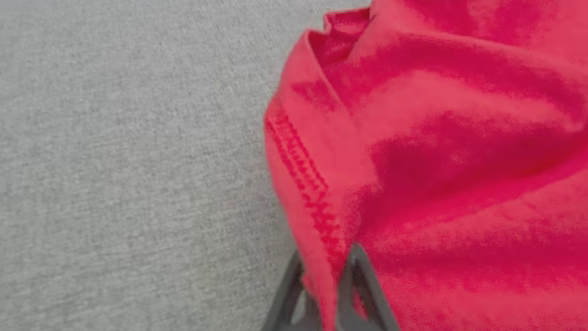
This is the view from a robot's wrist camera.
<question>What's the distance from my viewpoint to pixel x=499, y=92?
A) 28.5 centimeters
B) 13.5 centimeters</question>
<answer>B)</answer>
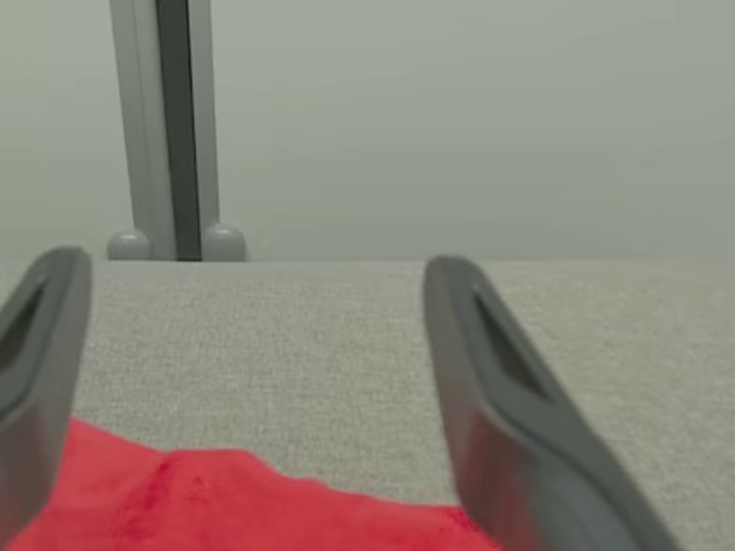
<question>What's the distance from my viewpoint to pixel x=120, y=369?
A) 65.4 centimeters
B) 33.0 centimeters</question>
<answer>B)</answer>
